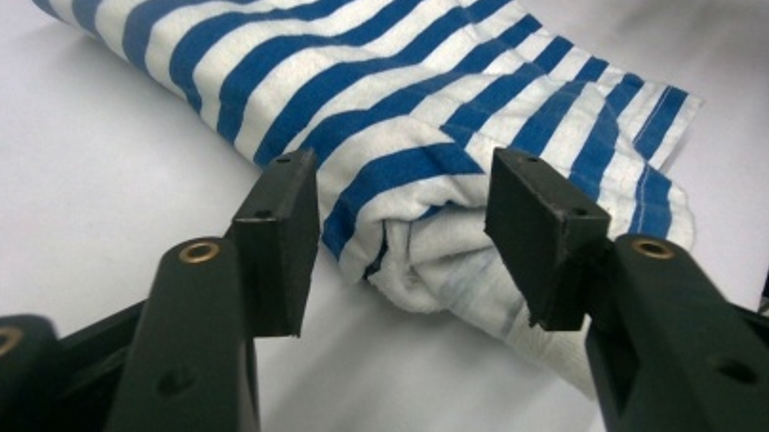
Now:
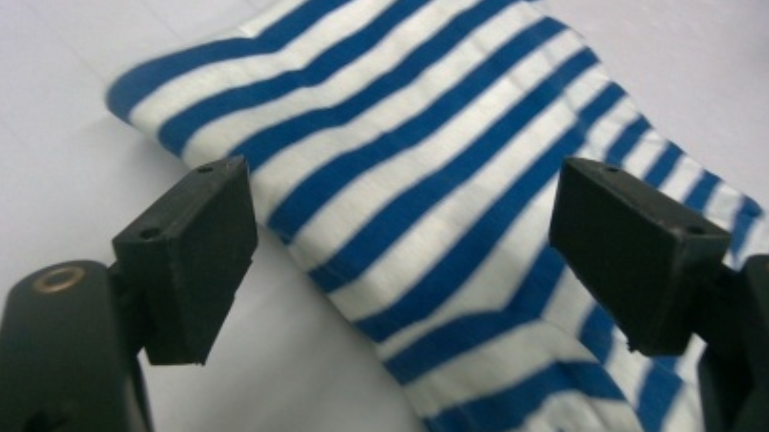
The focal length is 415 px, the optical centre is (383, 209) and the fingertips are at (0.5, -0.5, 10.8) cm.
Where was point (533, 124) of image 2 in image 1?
[419, 7]
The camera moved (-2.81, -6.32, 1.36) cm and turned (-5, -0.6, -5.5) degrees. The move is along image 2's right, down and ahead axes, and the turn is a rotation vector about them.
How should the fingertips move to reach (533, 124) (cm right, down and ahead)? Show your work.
In image 1: (419, 7)
Lens distortion: small
Without the rotation = (419, 7) rotated by (5, 0.6, 5.5) degrees = (447, -35)
Parallax in y = -35 - 124 = -159 px
Pixels from centre = -35 - 209 = -244 px
Depth = (focal length · move down - pixels from centre · move ahead) / parallax = (415 · (-6.32) - (-244) · 1.36) / (-159) = (-2622.8 - (-331.84)) / (-159) = -2290.96 / (-159) = 14.4 cm
Right of the camera = (x - centre x) · depth / focal length = (533 - 383) · 14.4 / 415 = 5.2 cm
Down from the camera = (y - centre y) · depth / focal length = (124 - 209) · 14.4 / 415 = -2.9 cm
Offset = (right, down, depth) - fingertips = (5.2, -2.9, 14.4) - (0.5, -0.5, 10.8) = (4.7, -2.4, 3.6) cm
If I closed now, would that point be between the fingertips? no
